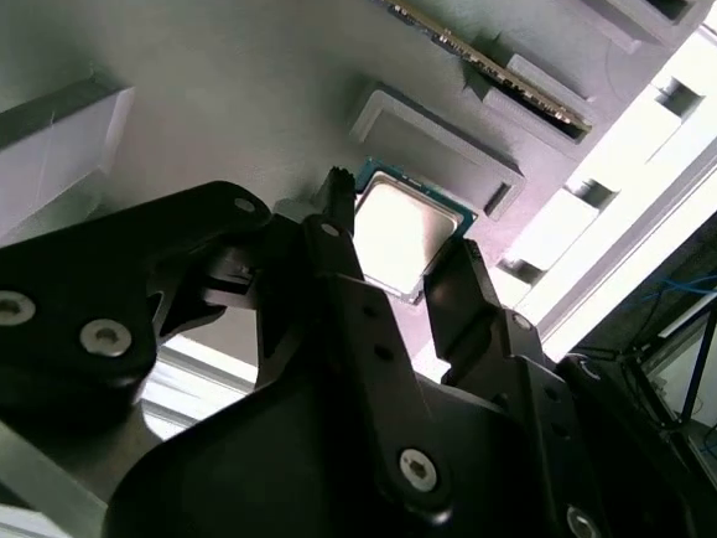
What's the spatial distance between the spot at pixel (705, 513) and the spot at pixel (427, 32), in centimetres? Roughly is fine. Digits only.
13
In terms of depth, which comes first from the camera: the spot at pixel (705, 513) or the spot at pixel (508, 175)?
spot at pixel (705, 513)
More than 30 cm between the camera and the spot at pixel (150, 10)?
No
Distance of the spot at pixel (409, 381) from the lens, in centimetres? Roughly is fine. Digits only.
8
